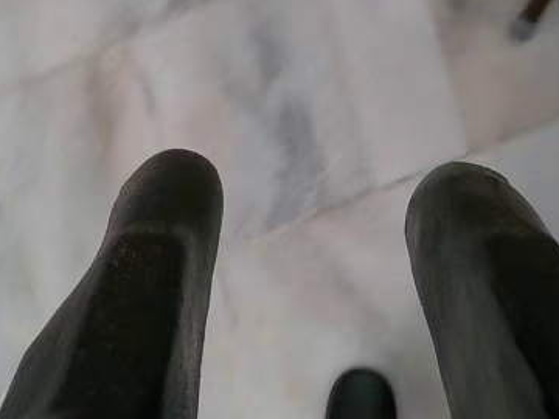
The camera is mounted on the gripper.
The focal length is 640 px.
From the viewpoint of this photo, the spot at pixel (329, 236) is 27 inches away.
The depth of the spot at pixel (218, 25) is 29 inches.
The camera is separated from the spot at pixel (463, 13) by 28 inches.
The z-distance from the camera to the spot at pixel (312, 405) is 26 inches.
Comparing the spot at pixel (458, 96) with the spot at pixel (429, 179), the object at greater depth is the spot at pixel (458, 96).
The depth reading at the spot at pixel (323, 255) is 27 inches.
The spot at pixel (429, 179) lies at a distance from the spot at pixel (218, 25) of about 26 inches.
